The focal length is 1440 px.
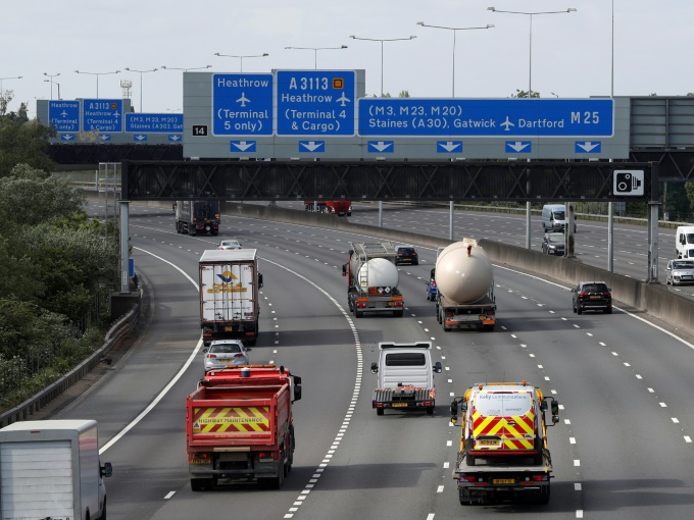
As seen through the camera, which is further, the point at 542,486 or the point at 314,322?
the point at 314,322

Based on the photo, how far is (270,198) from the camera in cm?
7518

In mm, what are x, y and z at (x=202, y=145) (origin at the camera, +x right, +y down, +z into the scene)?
(-7198, -5723, 71610)

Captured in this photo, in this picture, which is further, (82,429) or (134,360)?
(134,360)

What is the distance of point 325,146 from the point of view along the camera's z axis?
237 ft

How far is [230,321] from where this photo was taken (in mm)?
62614

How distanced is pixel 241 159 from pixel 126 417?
30.2 meters

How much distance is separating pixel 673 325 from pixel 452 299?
10.2m

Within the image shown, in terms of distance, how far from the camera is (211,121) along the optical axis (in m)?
71.2

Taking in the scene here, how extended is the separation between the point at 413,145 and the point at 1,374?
28.4 m

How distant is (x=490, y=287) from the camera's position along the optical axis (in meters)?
64.6

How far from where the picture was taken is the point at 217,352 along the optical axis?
2143 inches

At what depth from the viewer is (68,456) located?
25.6 m

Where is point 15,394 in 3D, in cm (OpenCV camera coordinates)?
(-1121, 454, 4860)

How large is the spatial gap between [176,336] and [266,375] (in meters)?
30.6

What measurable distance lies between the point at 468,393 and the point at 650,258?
44.6m

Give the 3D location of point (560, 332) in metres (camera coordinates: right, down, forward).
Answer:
(9.69, 3.31, 65.15)

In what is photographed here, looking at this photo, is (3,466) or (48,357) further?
(48,357)

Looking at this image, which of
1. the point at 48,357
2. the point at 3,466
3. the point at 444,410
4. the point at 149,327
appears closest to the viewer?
the point at 3,466

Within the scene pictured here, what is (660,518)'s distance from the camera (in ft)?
96.6

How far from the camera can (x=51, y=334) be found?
64160 mm

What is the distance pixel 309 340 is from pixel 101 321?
43.6ft

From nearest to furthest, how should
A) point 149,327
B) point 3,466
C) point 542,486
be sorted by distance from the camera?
point 3,466 → point 542,486 → point 149,327
